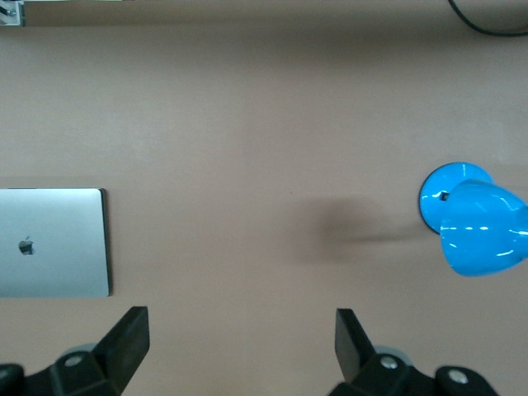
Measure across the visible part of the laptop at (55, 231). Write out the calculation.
Actual size ≈ 20.9 cm
Edges: (55, 189), (55, 296)
Size in the image = 296 - 189 = 107 px
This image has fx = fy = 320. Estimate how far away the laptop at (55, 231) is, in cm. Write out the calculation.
Distance = focal length · actual size / size in the image = 320 · 20.9 / 107 = 62.5 cm
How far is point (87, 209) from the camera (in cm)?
59.5
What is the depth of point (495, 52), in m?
0.57
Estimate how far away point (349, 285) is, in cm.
61.5
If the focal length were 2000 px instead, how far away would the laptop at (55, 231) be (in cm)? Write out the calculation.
Distance = focal length · actual size / size in the image = 2000 · 20.9 / 107 = 390.7 cm
